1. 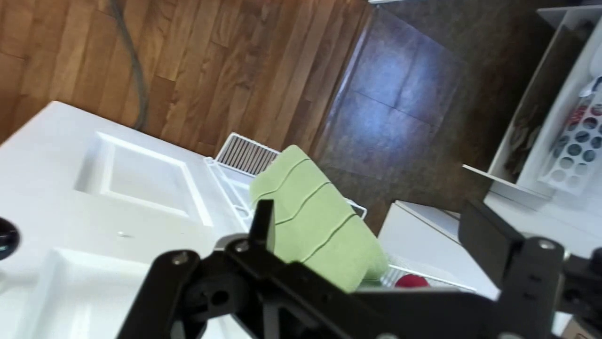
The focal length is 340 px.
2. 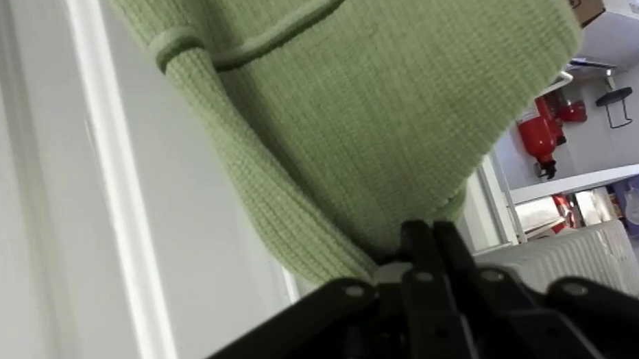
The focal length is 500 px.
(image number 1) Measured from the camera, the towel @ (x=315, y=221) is 52cm away.
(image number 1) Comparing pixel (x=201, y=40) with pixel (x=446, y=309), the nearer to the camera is pixel (x=446, y=309).
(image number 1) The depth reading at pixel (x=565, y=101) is 155cm.
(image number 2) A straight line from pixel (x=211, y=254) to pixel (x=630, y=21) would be 114cm long.
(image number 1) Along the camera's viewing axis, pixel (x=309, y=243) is 50cm out.
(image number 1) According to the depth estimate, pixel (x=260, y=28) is 106cm from the camera.
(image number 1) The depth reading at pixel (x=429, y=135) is 157cm.
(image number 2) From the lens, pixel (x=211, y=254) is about 25cm away.
